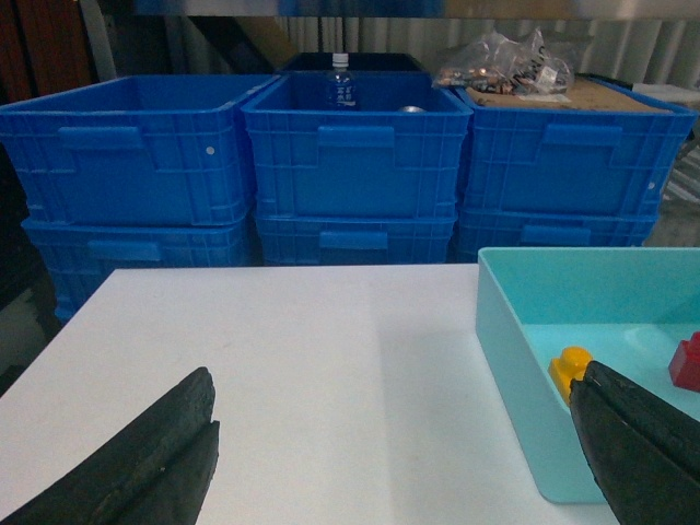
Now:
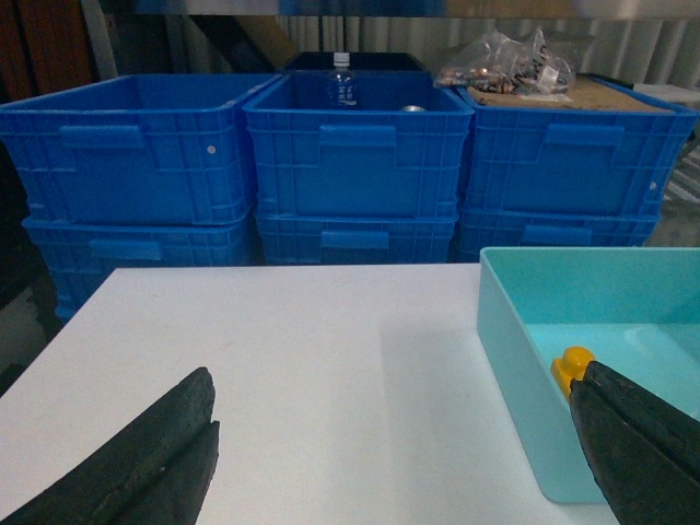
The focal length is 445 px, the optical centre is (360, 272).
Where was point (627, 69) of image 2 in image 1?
[626, 69]
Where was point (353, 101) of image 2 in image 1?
[352, 101]
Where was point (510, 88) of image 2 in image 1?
[508, 88]
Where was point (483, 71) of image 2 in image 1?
[482, 72]
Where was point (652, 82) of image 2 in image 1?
[651, 82]
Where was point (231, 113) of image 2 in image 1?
[230, 114]
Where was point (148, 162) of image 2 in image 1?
[147, 163]
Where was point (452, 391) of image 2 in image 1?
[450, 391]
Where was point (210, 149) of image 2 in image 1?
[209, 150]
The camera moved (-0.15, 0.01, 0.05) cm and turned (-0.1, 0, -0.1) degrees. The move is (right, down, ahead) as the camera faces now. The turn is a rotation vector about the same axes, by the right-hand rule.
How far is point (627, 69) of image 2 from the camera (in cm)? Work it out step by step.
In image 1: (626, 69)
Lens distortion: small
With the camera's turn undone = (626, 69) rotated by (0.1, 0, 0.1) degrees = (627, 69)
Disparity in x = 627 - 627 = 0 px, too small to triangulate
Depth ≈ 199.8 cm
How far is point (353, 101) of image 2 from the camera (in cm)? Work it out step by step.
In image 1: (352, 101)
Lens distortion: small
With the camera's turn undone = (352, 101) rotated by (0.1, 0, 0.1) degrees = (352, 100)
Disparity in x = 352 - 353 = -1 px, too small to triangulate
Depth ≈ 89.1 cm
